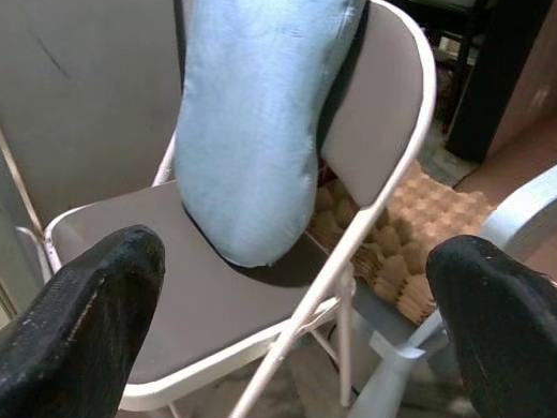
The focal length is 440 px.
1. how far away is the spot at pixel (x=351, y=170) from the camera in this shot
520mm.
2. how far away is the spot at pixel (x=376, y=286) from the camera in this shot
713mm.
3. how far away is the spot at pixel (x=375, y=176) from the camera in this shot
499mm.
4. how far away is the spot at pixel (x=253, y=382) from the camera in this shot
554mm.
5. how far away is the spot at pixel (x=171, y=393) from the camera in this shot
482mm.
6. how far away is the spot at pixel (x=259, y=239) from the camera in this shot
577mm.
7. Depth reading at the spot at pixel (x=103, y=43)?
810mm.
